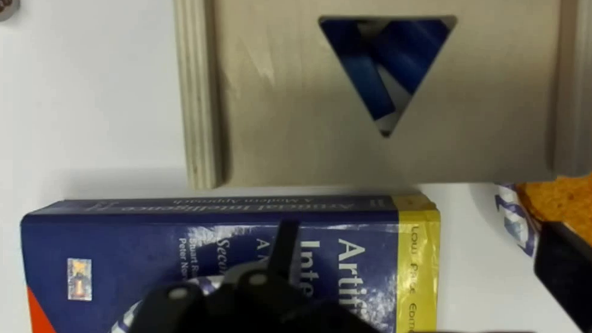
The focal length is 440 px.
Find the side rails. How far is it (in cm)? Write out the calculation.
Location: (199, 74)
Edge pixels: (178, 79), (218, 75)
Span in pixels = √((218 - 178)² + (79 - 75)²) = 40 px
True span ≈ 1.3 cm
Distance = focal length × true span / span in pixels = 440 × 1.3 / 40 = 14.3 cm
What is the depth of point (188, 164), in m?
0.154
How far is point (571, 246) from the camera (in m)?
0.137
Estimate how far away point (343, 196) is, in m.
0.294
